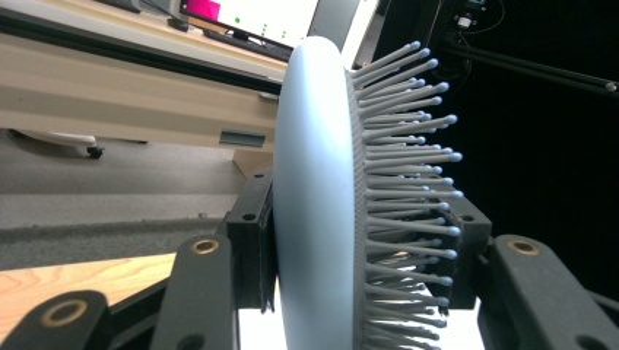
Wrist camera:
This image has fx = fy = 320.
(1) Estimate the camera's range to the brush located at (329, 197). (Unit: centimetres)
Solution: ~7.1 centimetres
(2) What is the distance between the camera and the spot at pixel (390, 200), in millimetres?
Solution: ~88 millimetres
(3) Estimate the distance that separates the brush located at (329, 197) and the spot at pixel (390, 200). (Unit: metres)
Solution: ~0.024 metres
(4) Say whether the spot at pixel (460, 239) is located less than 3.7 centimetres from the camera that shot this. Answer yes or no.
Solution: no
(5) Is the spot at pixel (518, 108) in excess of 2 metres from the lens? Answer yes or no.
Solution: no
